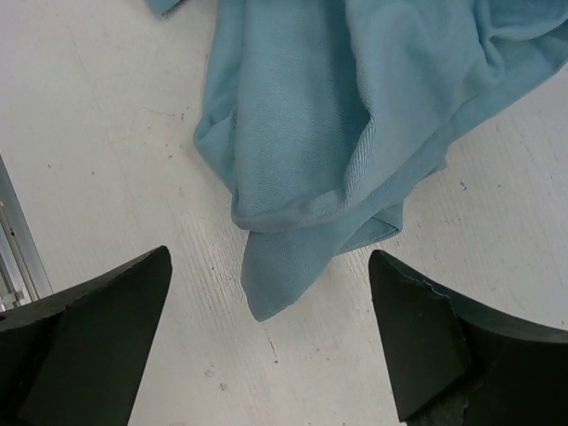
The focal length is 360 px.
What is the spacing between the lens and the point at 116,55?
0.971 ft

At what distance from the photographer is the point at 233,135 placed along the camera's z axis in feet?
0.816

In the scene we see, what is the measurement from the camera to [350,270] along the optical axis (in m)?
0.284

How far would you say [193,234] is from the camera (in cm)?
29.2

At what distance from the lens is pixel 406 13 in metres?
0.193

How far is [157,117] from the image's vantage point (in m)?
0.294

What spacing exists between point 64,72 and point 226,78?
142 millimetres

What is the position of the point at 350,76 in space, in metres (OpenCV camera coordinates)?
(0.041, -0.083, 0.222)

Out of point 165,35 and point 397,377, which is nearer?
point 397,377

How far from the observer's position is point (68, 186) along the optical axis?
0.299 m

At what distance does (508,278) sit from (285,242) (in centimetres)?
18.6

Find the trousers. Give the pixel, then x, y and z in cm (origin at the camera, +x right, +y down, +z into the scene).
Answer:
[284, 268], at (0.0, 3.3, 21.8)

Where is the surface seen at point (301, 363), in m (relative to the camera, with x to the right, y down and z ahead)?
(0.014, 0.120, 0.287)

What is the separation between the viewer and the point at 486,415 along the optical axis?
0.230 ft

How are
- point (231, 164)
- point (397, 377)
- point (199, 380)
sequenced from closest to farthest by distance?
point (397, 377), point (231, 164), point (199, 380)

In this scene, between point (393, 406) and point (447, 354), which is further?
point (393, 406)

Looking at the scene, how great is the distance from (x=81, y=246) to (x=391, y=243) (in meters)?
0.252

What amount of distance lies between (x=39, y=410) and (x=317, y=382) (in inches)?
9.71
